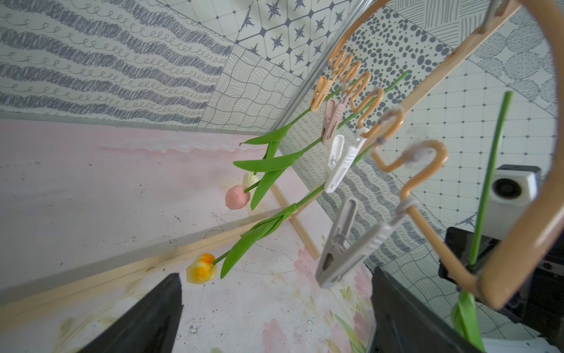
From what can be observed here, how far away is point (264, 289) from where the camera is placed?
419 mm

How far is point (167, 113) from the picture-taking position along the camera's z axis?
55.5 centimetres

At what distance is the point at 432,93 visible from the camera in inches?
23.79

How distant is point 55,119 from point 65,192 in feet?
0.574

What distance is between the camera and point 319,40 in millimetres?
715

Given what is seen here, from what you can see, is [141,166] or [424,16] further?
[424,16]

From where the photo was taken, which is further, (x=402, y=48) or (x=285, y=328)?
(x=402, y=48)

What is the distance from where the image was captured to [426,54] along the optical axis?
60.6 cm

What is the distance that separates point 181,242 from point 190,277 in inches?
2.58

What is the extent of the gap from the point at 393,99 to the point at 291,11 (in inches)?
16.48

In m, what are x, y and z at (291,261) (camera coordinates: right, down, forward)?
(0.036, 0.216, 0.513)

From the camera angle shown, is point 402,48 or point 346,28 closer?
point 402,48

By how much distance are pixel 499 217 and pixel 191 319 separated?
0.432 meters

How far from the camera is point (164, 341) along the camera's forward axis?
0.082 m

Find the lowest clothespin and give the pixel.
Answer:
(344, 244)

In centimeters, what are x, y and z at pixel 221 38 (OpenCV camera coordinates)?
(-14.0, -31.2, 49.5)

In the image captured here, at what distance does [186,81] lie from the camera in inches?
20.51

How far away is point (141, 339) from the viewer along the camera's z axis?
2.70 inches
